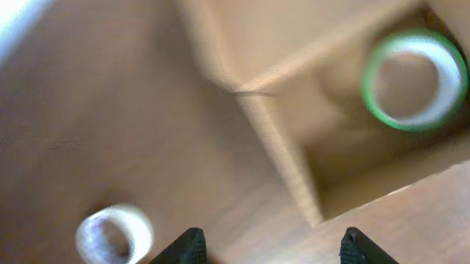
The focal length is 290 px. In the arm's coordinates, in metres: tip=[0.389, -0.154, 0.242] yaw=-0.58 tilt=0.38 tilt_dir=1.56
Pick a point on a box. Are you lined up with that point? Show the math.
Box: at (287, 33)
Going straight down, the gripper lands at: (321, 140)
Gap right in the picture ≈ -0.025 m
Gap up in the picture ≈ 0.102 m
Picture right, in the arm's axes = (cos(yaw), sin(yaw)) = (cos(-0.58), sin(-0.58)) = (0.836, -0.548)
Picture up, in the arm's axes = (-sin(yaw), cos(yaw)) = (0.548, 0.836)
Move = gap right · picture right + gap up · picture up = -0.025 · (0.836, -0.548) + 0.102 · (0.548, 0.836) = (0.035, 0.099) m
Target = tip + move = (0.389, -0.154) + (0.035, 0.099) = (0.424, -0.055) m
Distance to move = √(0.035² + 0.099²) = 0.105 m
Lined up (within 0.02 m)? 0.105 ≥ 0.02, so no
